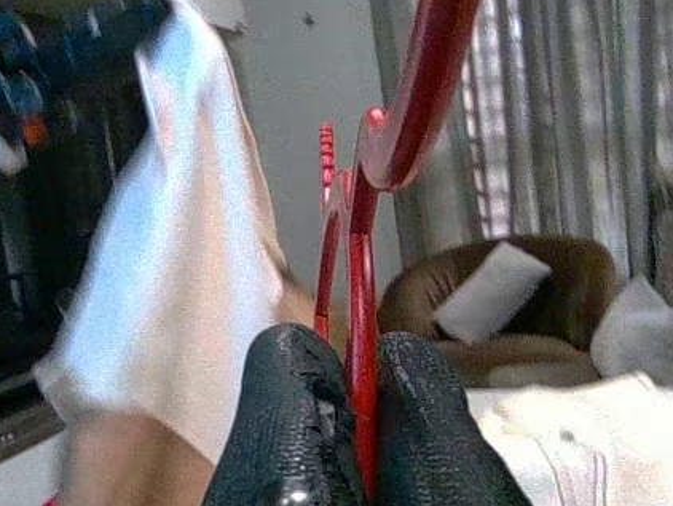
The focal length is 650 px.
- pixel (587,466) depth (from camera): 46.1 cm.
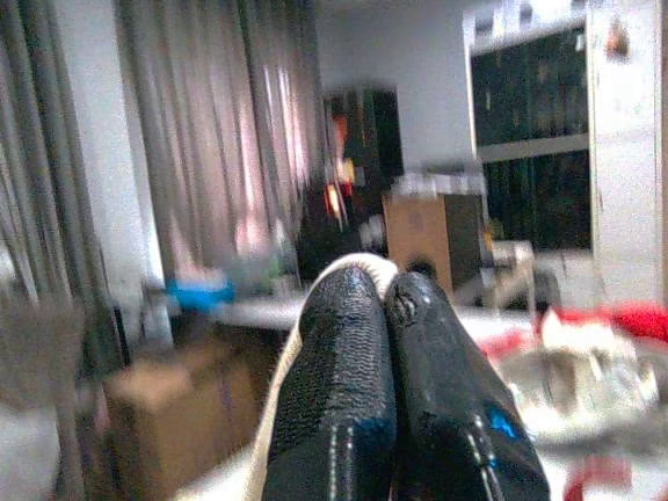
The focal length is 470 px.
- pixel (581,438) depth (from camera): 65.4 cm.
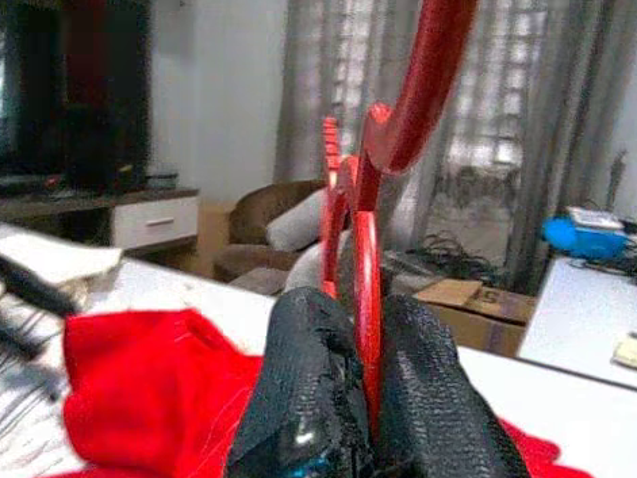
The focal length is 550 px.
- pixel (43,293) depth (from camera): 38.7 cm.
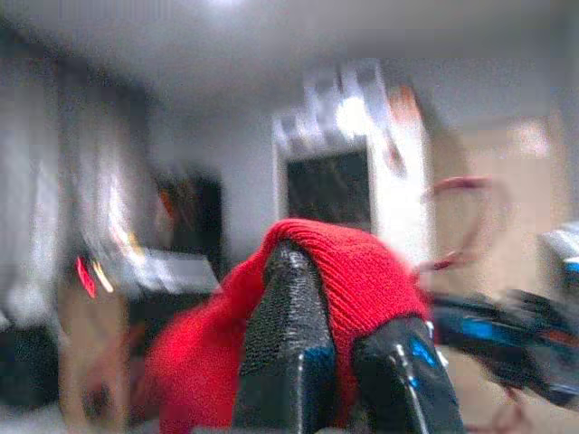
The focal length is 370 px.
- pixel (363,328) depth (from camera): 6.3 cm.
